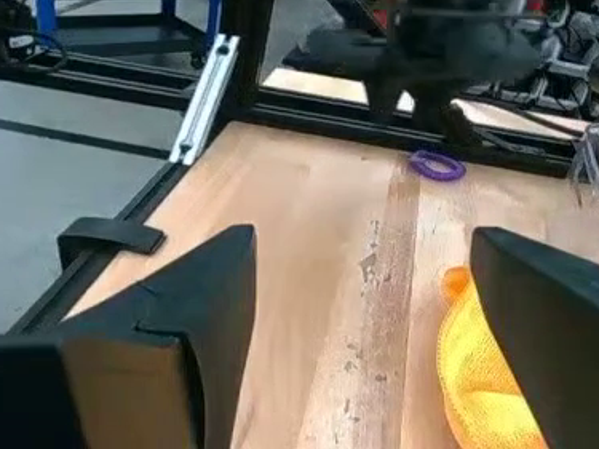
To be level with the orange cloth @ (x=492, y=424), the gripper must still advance 117 mm.
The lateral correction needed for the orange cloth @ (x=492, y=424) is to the right.
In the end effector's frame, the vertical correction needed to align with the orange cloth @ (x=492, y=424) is 176 mm down.
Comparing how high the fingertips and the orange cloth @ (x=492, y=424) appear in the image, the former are higher.
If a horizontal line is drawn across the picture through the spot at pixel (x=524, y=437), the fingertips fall above it.
